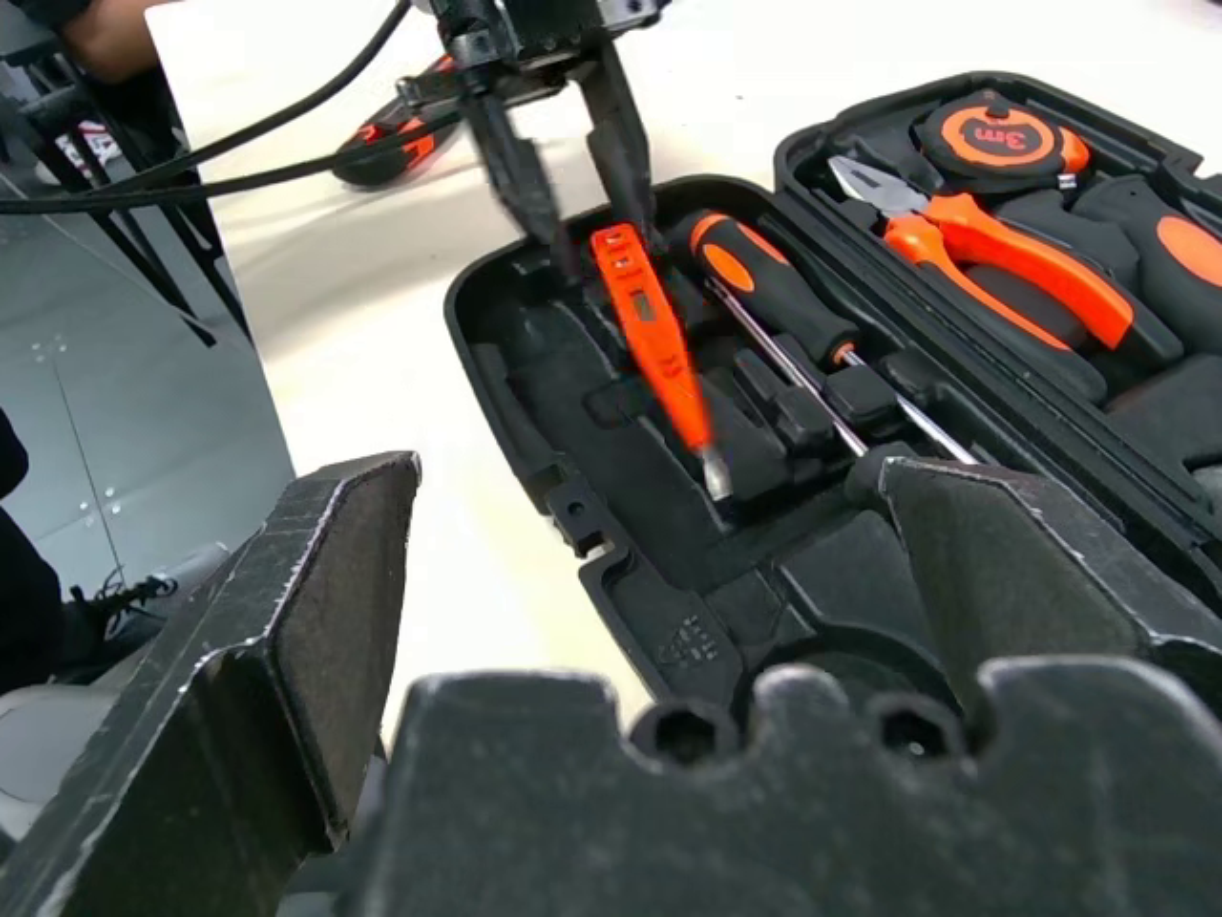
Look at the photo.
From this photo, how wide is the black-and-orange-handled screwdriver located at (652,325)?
Approximately 0.016 m.
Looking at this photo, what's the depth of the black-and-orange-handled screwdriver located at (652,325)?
The depth is 0.253 m.
